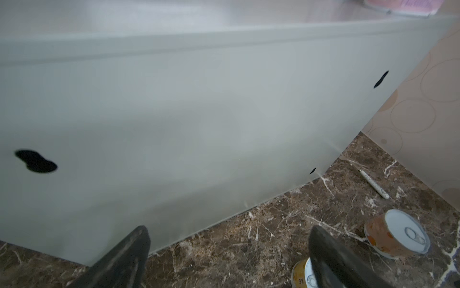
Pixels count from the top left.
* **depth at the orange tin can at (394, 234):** 31.0cm
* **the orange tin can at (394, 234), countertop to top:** 6.2cm
